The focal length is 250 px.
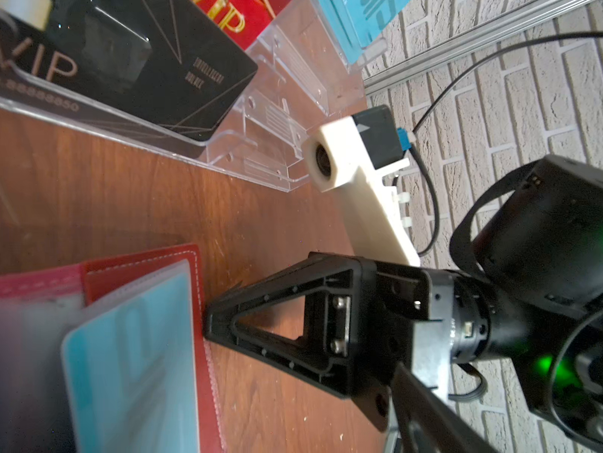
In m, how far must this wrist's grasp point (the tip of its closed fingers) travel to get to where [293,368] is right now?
0.035

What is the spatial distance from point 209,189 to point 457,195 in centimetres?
66.4

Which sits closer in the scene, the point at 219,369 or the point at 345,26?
the point at 219,369

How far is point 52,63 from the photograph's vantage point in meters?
0.070

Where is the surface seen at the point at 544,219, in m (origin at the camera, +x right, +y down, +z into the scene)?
(0.115, -0.003, 0.132)

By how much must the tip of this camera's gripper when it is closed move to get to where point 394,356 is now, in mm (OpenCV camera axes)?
(50, 0, 23)

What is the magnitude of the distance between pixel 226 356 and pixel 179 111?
11.8 cm

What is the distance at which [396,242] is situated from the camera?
0.468ft

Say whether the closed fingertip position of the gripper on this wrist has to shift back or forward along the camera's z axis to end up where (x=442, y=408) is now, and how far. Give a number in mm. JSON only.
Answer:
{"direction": "back", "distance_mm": 20}

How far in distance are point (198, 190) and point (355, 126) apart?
0.299 feet

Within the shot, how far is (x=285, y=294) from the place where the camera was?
127 millimetres

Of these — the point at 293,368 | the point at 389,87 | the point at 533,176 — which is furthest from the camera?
the point at 389,87

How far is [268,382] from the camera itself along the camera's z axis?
165 millimetres

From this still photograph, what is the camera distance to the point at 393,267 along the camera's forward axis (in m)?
0.134

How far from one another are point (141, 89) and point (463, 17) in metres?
0.757

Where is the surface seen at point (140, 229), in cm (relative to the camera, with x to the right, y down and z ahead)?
(-7.0, 0.1, 10.3)

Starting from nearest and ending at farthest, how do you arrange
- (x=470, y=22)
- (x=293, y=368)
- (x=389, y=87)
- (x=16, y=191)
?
(x=16, y=191), (x=293, y=368), (x=470, y=22), (x=389, y=87)

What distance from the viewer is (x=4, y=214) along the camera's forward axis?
6.7 centimetres

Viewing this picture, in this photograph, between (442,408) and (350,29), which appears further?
(350,29)

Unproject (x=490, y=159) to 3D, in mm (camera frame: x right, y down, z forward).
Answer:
(429, -141, 628)

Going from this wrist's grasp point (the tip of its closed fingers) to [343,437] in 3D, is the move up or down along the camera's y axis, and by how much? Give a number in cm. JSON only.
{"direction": "down", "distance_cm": 15.1}

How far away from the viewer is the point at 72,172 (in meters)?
0.084

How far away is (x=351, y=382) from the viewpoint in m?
0.126

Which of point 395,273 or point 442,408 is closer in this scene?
point 442,408

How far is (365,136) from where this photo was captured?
5.55 inches

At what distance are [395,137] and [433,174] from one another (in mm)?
603

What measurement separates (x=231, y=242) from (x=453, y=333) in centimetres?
13.4
